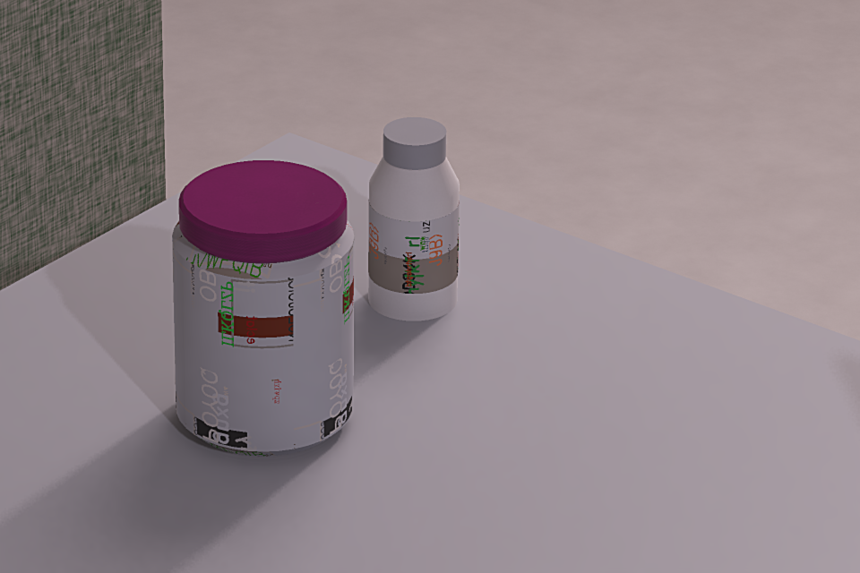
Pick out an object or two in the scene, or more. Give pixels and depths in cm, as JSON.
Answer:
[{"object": "bottle", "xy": [413, 224], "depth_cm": 183.4}]

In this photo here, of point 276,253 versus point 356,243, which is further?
point 356,243

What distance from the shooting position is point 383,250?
184.7 cm

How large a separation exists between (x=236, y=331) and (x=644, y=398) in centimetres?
20.6

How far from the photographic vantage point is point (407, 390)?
5.911 feet

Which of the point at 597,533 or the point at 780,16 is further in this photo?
the point at 780,16

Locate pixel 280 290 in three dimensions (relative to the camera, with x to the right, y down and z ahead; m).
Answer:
(-0.066, 0.002, 1.702)

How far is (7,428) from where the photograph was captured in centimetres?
176.7

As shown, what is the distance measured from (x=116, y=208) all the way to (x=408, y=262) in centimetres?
30.2

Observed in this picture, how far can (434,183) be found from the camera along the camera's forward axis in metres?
1.831

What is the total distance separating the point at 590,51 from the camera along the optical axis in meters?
3.912

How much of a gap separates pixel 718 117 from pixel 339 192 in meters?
2.083

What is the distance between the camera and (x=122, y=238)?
1929 mm

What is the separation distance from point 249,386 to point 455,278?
0.175 meters

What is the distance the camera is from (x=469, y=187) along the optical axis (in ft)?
11.964

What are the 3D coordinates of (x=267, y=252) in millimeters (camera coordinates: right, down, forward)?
(-71, -15, 1696)

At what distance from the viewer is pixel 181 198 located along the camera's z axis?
67.84 inches

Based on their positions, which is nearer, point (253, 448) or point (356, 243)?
point (253, 448)
